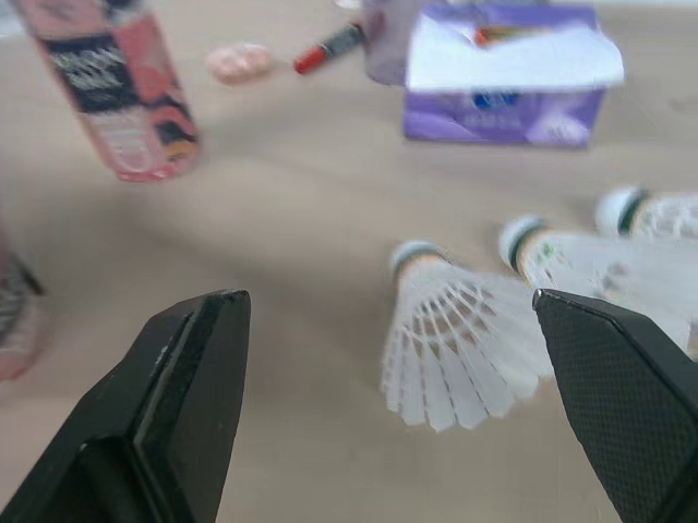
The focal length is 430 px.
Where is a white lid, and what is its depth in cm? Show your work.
Position in the image: (612, 207)
Edges: (601, 232), (627, 187)
Span in the image = sqrt((627 - 601)**2 + (232 - 187)**2) = 52 px
Physical span ~ 2.7 cm
Depth = focal length * physical span / span in the image = 430 * 2.7 / 52 = 22.3 cm
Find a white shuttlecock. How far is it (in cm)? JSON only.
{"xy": [466, 353], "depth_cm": 17.2}
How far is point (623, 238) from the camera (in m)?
0.199
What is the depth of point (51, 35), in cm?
21.4
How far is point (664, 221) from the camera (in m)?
0.197
